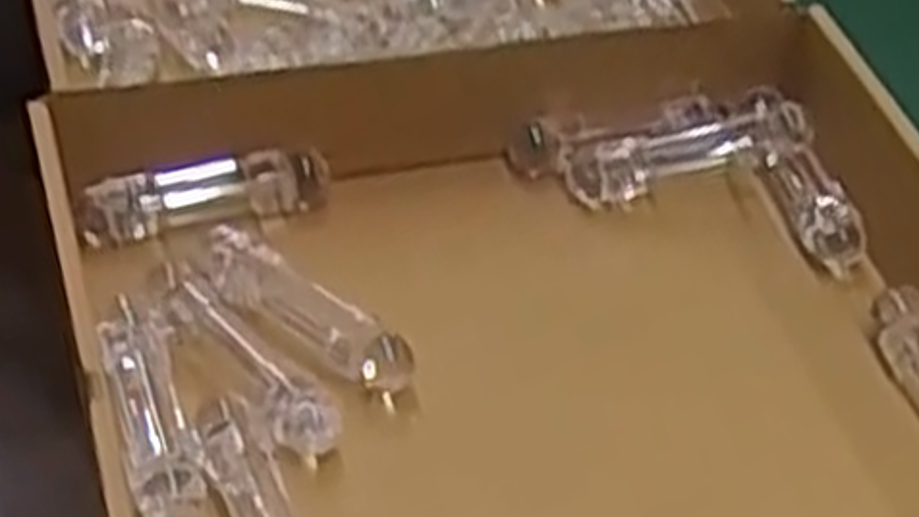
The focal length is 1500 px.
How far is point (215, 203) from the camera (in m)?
0.558
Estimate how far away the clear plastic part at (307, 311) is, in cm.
53.3
